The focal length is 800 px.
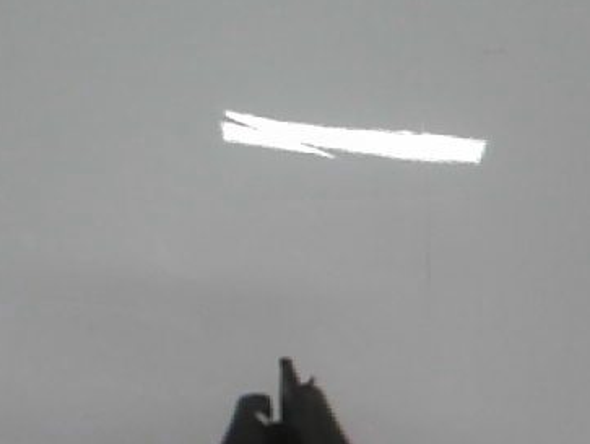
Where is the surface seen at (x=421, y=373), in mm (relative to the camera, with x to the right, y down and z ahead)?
(55, 66, 349)

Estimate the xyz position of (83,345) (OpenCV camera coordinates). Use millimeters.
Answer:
(-93, 54, 348)

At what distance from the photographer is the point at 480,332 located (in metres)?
0.349

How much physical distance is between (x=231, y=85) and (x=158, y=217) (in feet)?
0.216

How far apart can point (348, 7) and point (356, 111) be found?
45 millimetres

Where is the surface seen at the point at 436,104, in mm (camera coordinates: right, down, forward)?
(61, -51, 350)

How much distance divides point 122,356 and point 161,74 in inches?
4.93

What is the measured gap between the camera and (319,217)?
34.9 centimetres

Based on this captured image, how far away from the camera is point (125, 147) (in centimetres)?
35.0

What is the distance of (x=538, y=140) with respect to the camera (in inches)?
13.78

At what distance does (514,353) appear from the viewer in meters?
0.350

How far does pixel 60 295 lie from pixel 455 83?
0.195 m

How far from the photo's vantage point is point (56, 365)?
1.142ft

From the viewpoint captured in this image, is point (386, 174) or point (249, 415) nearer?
point (249, 415)

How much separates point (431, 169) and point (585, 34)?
8.7 centimetres

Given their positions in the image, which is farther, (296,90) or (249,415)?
(296,90)

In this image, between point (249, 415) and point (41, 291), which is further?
point (41, 291)

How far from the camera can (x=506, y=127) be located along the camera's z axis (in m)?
0.350

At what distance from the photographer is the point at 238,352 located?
0.348 meters

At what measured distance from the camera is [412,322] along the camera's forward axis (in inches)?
13.74

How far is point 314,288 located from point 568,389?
118 millimetres
